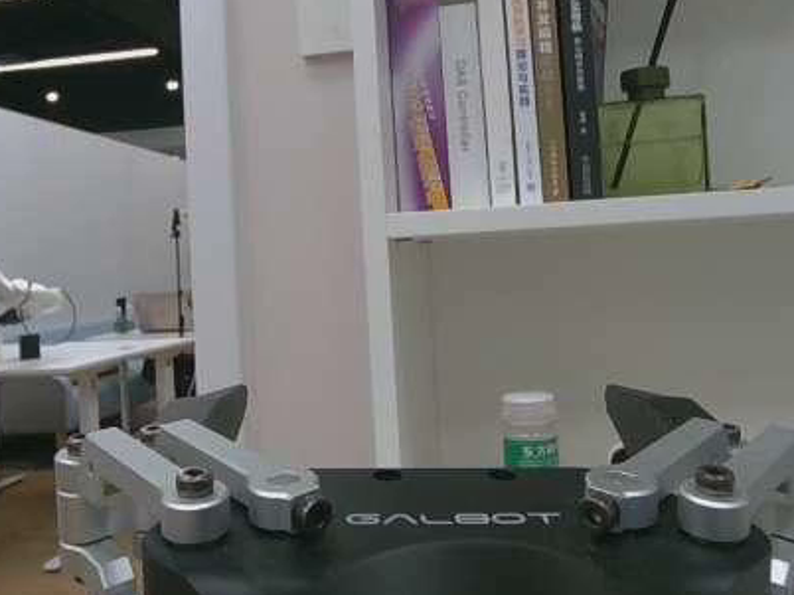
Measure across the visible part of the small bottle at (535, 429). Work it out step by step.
Real size ≈ 3.7 cm
Endpoints: (504, 429), (555, 429)
Apparent size = 555 − 504 = 51 px
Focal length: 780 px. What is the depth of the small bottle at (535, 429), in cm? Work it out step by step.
Depth = focal length × real size ÷ apparent size = 780 × 3.7 ÷ 51 = 56.6 cm
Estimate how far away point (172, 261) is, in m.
6.01
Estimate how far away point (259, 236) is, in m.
0.83
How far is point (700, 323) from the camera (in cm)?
74.4
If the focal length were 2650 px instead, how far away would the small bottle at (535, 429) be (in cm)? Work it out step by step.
Depth = focal length × real size ÷ apparent size = 2650 × 3.7 ÷ 51 = 192.3 cm
